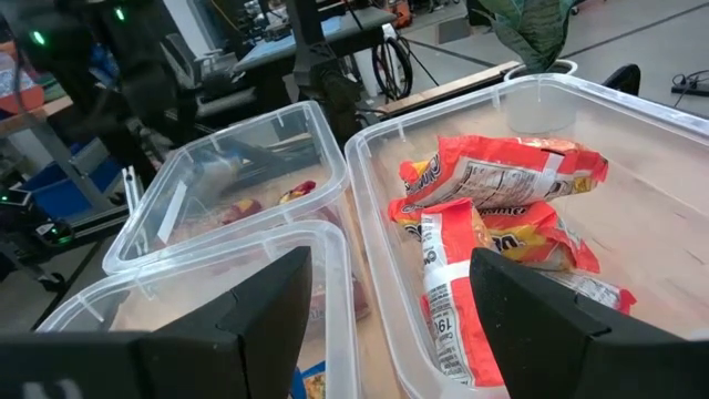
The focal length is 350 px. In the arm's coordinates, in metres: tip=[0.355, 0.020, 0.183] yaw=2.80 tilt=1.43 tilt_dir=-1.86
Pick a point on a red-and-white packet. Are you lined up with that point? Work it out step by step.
Red-and-white packet: at (454, 232)
Spot straight below the gripper: (428, 354)
Offset right in the picture: about 0.025 m
Offset up in the picture: about 0.062 m
Picture right, in the arm's axes = (cos(yaw), sin(yaw)) = (cos(2.80), sin(2.80)) = (-0.942, 0.335)
Picture up, in the arm's axes = (-sin(yaw), cos(yaw)) = (-0.335, -0.942)
Move = offset right * picture right + offset up * picture up = 0.025 * (-0.942, 0.335) + 0.062 * (-0.335, -0.942) = (-0.044, -0.050) m
Target = tip + move = (0.355, 0.020) + (-0.044, -0.050) = (0.311, -0.030) m
Distance to move = sqrt((-0.044)^2 + (-0.050)^2) = 0.067 m
Lined up (within 0.02 m)? 0.067 >= 0.02, so no
